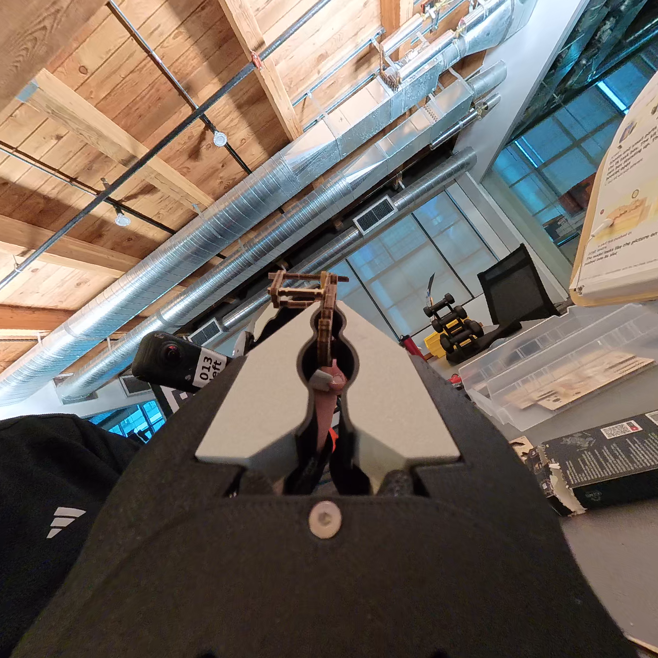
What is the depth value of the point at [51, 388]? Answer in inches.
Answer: about 163.5 in
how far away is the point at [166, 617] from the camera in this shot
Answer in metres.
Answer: about 0.039 m
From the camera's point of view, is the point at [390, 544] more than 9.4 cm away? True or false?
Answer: false
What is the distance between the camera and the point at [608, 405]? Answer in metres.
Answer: about 0.405 m
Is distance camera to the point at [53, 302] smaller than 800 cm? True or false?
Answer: true
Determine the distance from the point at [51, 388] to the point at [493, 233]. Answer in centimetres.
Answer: about 760.4 cm
